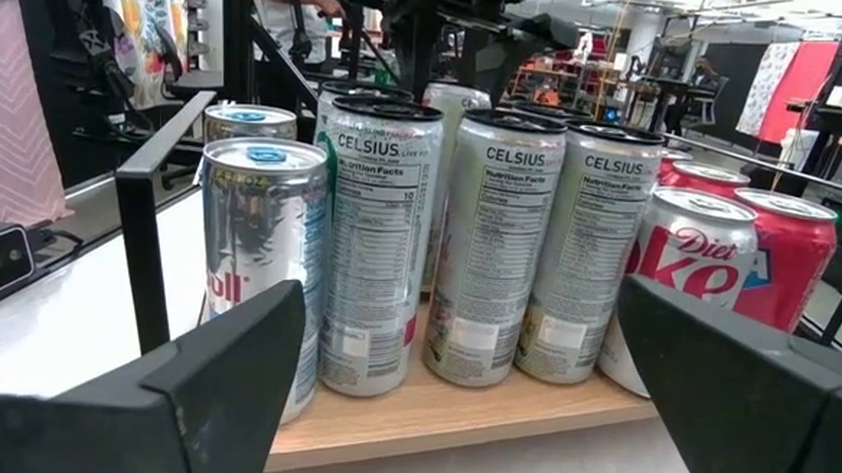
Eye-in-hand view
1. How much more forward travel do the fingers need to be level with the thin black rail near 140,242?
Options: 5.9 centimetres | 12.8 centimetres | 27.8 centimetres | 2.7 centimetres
5.9 centimetres
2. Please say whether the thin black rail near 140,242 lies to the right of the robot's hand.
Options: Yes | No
No
